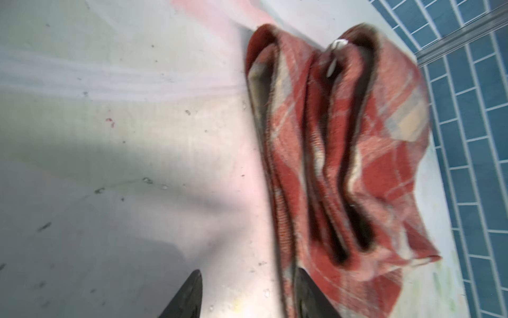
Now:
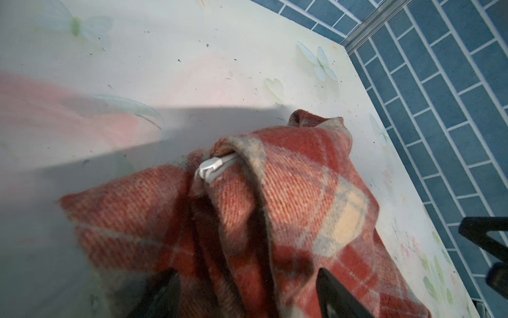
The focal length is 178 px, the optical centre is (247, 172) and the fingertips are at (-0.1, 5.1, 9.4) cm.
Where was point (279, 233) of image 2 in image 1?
[378, 87]
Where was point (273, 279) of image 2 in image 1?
[357, 122]
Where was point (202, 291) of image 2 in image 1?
[299, 133]
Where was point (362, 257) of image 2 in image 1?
[409, 161]
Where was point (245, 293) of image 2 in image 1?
[334, 132]
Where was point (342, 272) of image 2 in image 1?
[391, 166]
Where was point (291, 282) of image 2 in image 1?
[369, 130]
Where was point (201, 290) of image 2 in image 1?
[299, 132]
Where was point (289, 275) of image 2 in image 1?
[370, 124]
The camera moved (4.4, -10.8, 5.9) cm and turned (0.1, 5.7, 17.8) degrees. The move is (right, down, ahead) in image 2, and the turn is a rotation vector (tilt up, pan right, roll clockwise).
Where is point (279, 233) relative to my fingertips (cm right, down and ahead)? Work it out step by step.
In image 1: (378, 87)
Lens distortion: small
With the camera's turn undone = (378, 87) rotated by (-0.1, -5.7, -17.8) degrees = (323, 61)
Parallax in y = 61 - 233 = -172 px
Pixels from centre = 61 - 172 = -111 px
Depth = (focal length * move down - pixels from centre * move ahead) / parallax = (178 * (-10.8) - (-111) * 5.9) / (-172) = (-1922.4 - (-654.9)) / (-172) = -1267.5 / (-172) = 7.4 cm
Right of the camera ~ 1.3 cm
Down from the camera ~ 2.3 cm
Offset = (right, down, depth) - fingertips = (1.3, 2.3, 7.4) - (-0.1, 5.1, 9.4) = (1.4, -2.8, -2.0) cm
Is that point where the fingertips would close? no
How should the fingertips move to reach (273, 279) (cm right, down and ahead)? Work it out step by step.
In image 1: (357, 122)
Lens distortion: small
With the camera's turn undone = (357, 122) rotated by (-0.1, -5.7, -17.8) degrees = (315, 98)
Parallax in y = 98 - 279 = -181 px
Pixels from centre = 98 - 172 = -74 px
Depth = (focal length * move down - pixels from centre * move ahead) / parallax = (178 * (-10.8) - (-74) * 5.9) / (-181) = (-1922.4 - (-436.6)) / (-181) = -1485.8 / (-181) = 8.2 cm
Right of the camera ~ 1.2 cm
Down from the camera ~ 4.6 cm
Offset = (right, down, depth) - fingertips = (1.2, 4.6, 8.2) - (-0.1, 5.1, 9.4) = (1.3, -0.5, -1.2) cm
Is that point where the fingertips would close? maybe
